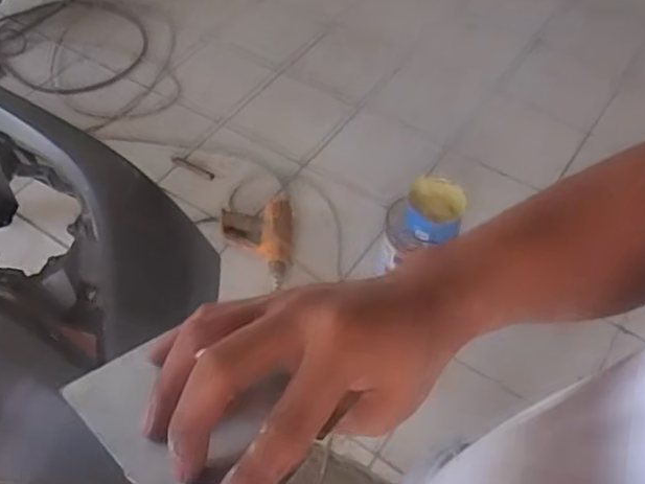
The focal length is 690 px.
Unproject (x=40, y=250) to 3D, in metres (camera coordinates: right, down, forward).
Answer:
(-0.796, 0.023, 1.889)

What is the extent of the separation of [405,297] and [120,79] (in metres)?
2.233

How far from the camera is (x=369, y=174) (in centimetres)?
205.8

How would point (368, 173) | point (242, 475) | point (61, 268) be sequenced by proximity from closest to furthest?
1. point (242, 475)
2. point (61, 268)
3. point (368, 173)

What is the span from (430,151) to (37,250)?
1.188 metres

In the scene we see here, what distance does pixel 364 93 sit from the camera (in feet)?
7.449

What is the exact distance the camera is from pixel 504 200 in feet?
7.225

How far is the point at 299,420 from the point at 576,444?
139 millimetres

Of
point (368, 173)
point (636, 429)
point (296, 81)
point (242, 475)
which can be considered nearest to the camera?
point (242, 475)

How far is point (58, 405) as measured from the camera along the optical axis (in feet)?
2.355

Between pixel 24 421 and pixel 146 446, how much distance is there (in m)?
0.464

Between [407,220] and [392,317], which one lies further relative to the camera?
[407,220]

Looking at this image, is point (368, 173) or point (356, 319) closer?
point (356, 319)

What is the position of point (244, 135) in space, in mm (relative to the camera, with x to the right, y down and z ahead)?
(-241, -323, 2076)

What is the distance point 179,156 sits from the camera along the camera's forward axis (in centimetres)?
210.2

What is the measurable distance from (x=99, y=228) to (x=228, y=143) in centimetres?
133.7

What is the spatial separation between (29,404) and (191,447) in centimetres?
50.1

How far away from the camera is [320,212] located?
75.03 inches

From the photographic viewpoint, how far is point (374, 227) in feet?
6.367

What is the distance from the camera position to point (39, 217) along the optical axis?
1.881 meters

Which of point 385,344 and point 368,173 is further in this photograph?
point 368,173

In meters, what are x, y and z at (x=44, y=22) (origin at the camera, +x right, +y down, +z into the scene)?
(-1.063, -0.838, 2.556)

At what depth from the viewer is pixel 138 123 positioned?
2205 millimetres
